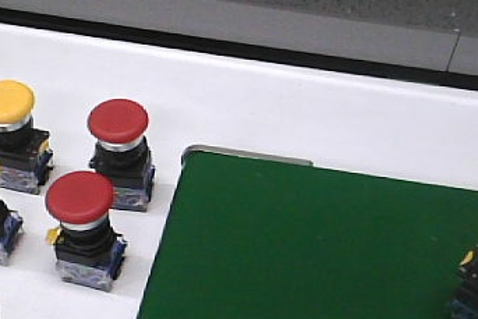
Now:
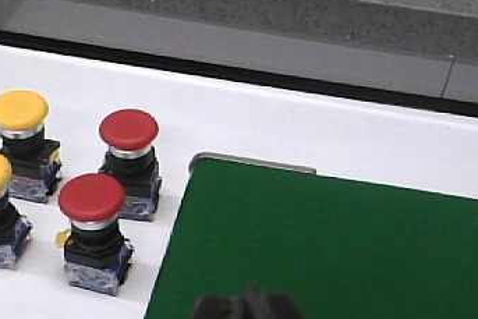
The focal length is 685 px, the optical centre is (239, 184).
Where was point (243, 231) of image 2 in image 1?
[235, 231]
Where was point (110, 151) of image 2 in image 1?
[100, 143]
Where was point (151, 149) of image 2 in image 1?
[142, 140]
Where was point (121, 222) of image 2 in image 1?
[114, 215]
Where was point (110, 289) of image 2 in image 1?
[103, 285]
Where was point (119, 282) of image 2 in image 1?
[112, 278]
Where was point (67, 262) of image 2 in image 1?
[59, 259]
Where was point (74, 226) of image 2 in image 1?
[63, 226]
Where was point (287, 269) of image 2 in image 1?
[281, 271]
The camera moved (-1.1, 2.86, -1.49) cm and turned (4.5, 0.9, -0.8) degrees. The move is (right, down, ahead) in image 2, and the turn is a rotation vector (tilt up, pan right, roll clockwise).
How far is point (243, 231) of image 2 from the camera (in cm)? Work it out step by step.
Match in image 1: (235, 231)
Lens distortion: small
With the camera's turn undone = (235, 231) rotated by (-4.5, -0.9, 0.8) degrees = (223, 285)
Parallax in y = 285 - 231 = 54 px
Pixels from centre = 285 - 184 = 101 px
Depth = (focal length × move down - pixels from centre × move ahead) / parallax = (685 × 2.86 - 101 × (-1.49)) / 54 = (1959.1 - (-150.49)) / 54 = 2109.59 / 54 = 39.1 cm
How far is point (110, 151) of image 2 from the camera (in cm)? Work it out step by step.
Match in image 1: (100, 143)
Lens distortion: small
With the camera's turn undone = (100, 143) rotated by (-4.5, -0.9, 0.8) degrees = (89, 195)
Parallax in y = 195 - 151 = 44 px
Pixels from centre = 195 - 184 = 11 px
Depth = (focal length × move down - pixels from centre × move ahead) / parallax = (685 × 2.86 - 11 × (-1.49)) / 44 = (1959.1 - (-16.39)) / 44 = 1975.49 / 44 = 44.9 cm
